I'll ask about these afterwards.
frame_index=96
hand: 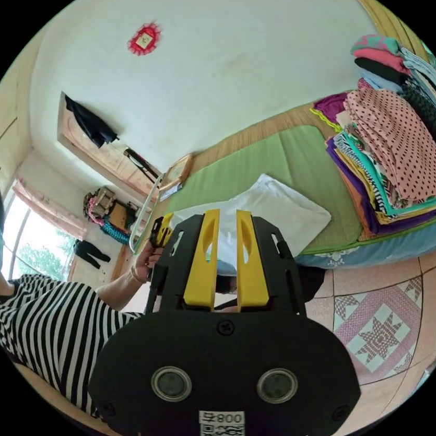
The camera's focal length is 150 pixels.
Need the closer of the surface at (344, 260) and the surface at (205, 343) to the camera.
the surface at (205, 343)

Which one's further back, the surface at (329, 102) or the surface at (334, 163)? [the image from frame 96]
the surface at (329, 102)

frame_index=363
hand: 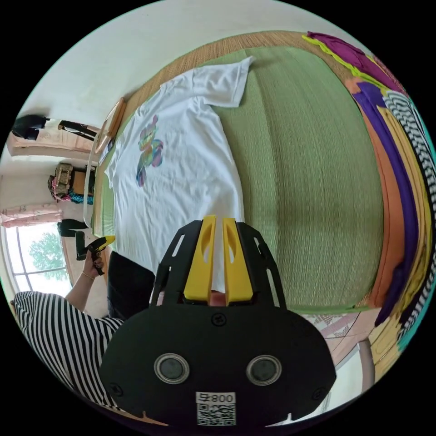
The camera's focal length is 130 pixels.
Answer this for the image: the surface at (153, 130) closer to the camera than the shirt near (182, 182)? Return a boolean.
false

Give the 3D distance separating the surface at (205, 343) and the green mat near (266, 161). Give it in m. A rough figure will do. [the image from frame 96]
0.75 m

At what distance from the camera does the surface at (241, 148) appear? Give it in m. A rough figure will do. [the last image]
0.20 m

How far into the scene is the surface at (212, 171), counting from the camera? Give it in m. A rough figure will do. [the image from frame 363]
0.22 m

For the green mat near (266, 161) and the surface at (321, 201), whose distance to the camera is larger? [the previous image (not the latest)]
the green mat near (266, 161)

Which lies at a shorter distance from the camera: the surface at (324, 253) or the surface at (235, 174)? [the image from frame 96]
the surface at (324, 253)

